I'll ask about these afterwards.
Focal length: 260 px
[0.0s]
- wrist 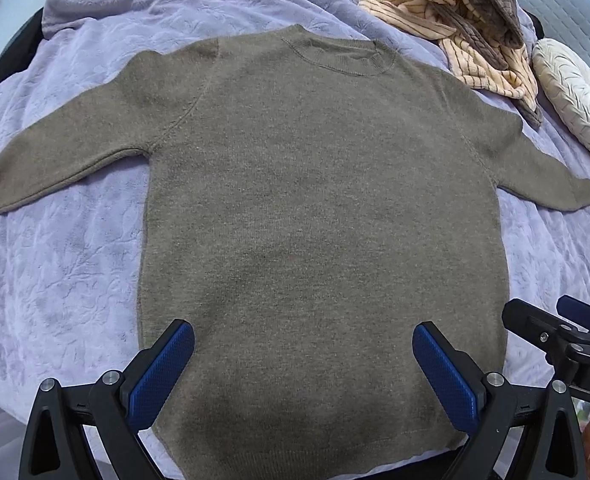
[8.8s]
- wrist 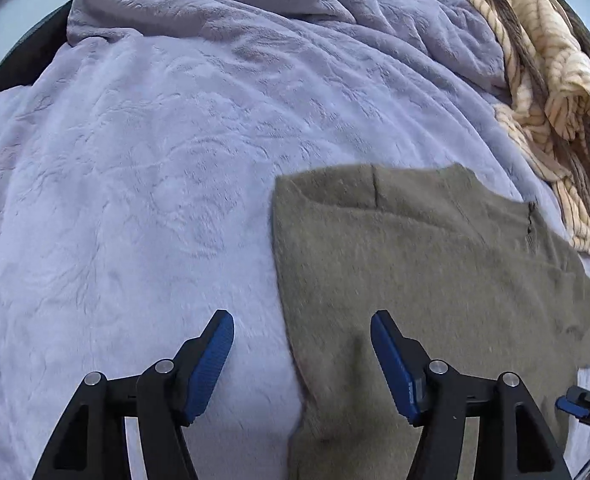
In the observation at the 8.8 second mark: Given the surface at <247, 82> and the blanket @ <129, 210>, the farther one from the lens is the surface at <247, 82>.
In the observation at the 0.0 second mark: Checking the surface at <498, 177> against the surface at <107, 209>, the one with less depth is the surface at <107, 209>.
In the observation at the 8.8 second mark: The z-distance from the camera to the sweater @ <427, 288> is 6.5 inches.
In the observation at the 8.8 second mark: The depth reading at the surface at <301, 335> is 5.6 inches.
